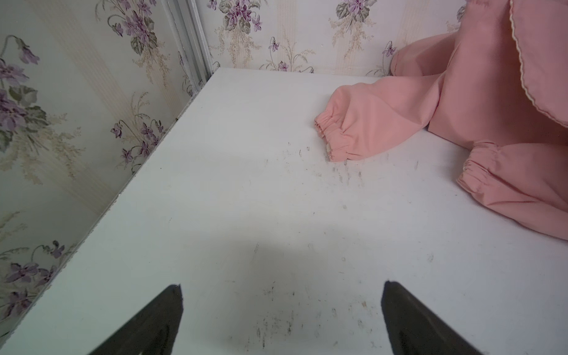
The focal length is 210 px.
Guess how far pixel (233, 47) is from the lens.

approx. 0.464 meters

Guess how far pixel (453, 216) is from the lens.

approx. 0.229 meters

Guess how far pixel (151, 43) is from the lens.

approx. 0.364 meters

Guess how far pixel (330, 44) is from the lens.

approx. 0.426 meters

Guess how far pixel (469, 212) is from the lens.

approx. 0.231 meters

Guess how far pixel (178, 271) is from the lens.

approx. 0.204 meters

